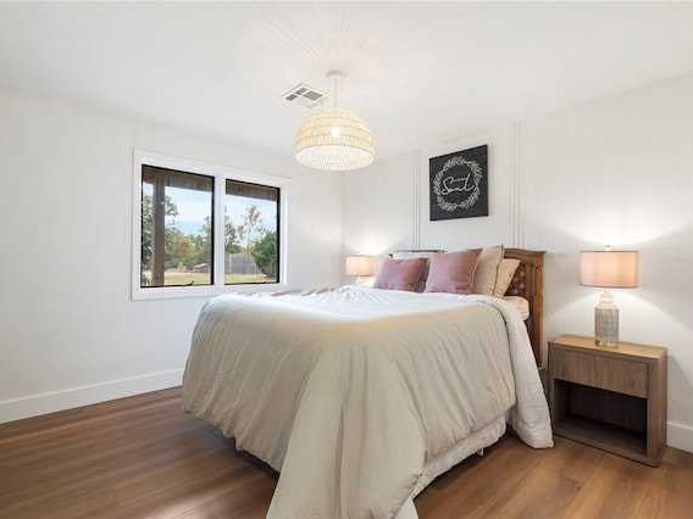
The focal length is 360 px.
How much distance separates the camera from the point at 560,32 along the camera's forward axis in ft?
6.19

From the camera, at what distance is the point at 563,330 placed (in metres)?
2.74

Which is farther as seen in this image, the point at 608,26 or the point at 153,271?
the point at 153,271

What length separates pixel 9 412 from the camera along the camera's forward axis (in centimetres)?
256

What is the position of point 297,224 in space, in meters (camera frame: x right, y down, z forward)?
(-0.58, -0.41, 4.26)

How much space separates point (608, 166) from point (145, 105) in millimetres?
3502

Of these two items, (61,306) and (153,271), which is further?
(153,271)

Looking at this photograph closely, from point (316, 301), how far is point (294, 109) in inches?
62.3

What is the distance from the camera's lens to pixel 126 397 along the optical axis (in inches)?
119

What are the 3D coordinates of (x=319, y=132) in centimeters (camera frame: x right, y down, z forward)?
(-16, -74, 211)

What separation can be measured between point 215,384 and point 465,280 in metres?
1.89

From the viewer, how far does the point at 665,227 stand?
7.57 feet

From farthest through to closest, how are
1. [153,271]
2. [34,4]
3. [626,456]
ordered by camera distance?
1. [153,271]
2. [626,456]
3. [34,4]

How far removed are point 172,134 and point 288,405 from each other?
2887mm

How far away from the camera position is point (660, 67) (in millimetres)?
2198

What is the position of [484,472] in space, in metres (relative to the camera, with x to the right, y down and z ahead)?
(0.74, 1.14, 1.92)

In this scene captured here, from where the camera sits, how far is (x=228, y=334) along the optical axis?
2066mm

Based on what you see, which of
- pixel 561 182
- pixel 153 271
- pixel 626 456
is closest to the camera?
pixel 626 456

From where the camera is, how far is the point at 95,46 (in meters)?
2.08

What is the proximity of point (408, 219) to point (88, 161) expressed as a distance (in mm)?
2941

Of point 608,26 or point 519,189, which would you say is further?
point 519,189

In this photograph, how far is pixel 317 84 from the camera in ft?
8.02

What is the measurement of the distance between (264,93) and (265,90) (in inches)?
1.7
